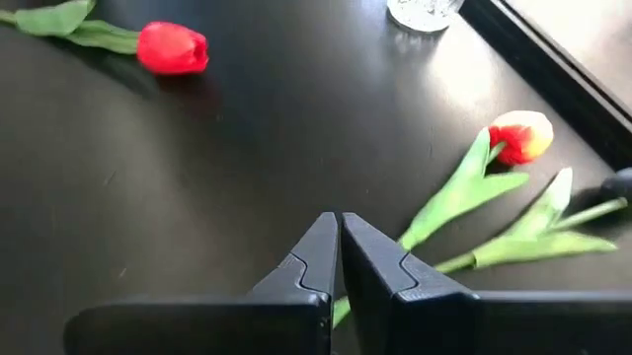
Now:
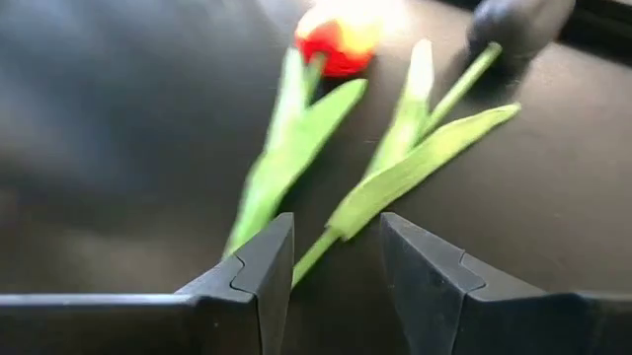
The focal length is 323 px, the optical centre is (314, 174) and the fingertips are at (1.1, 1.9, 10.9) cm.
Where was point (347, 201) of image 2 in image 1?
[491, 244]
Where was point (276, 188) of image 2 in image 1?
[449, 213]
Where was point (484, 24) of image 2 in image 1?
[623, 183]
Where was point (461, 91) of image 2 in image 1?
[586, 217]
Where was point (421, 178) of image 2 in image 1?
[536, 257]
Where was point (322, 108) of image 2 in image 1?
[496, 181]
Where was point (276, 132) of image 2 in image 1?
[458, 178]
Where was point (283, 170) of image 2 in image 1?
[457, 205]
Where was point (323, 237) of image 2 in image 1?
[460, 258]
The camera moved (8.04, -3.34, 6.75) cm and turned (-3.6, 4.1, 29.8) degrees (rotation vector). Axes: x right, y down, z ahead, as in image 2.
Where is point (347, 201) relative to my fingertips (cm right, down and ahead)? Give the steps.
In image 1: (491, 244)
Lens distortion: small
With the camera's turn undone = (491, 244) rotated by (3.6, -4.1, -29.8) degrees = (468, 135)
Parallax in x = 468 - 347 = 121 px
Pixels from centre = 468 - 314 = 154 px
Depth = (focal length * move right - pixels from centre * move ahead) / parallax = (323 * 8.04 - 154 * 6.75) / 121 = (2596.92 - 1039.5) / 121 = 1557.42 / 121 = 12.9 cm
Right of the camera = (x - centre x) * depth / focal length = (347 - 314) * 12.9 / 323 = 1.3 cm
Down from the camera = (y - centre y) * depth / focal length = (201 - 174) * 12.9 / 323 = 1.1 cm
Offset = (right, down, depth) - fingertips = (1.3, 1.1, 12.9) - (1.1, 1.9, 10.9) = (0.2, -0.8, 2.0) cm
Between the fingers? no
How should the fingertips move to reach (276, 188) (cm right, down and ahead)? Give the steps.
In image 1: (449, 213)
Lens distortion: small
With the camera's turn undone = (449, 213) rotated by (3.6, -4.1, -29.8) degrees = (420, 128)
Parallax in x = 420 - 276 = 144 px
Pixels from centre = 420 - 314 = 106 px
Depth = (focal length * move right - pixels from centre * move ahead) / parallax = (323 * 8.04 - 106 * 6.75) / 144 = (2596.92 - 715.5) / 144 = 1881.42 / 144 = 13.1 cm
Right of the camera = (x - centre x) * depth / focal length = (276 - 314) * 13.1 / 323 = -1.5 cm
Down from the camera = (y - centre y) * depth / focal length = (188 - 174) * 13.1 / 323 = 0.6 cm
Offset = (right, down, depth) - fingertips = (-1.5, 0.6, 13.1) - (1.1, 1.9, 10.9) = (-2.6, -1.3, 2.2) cm
Between the fingers? no
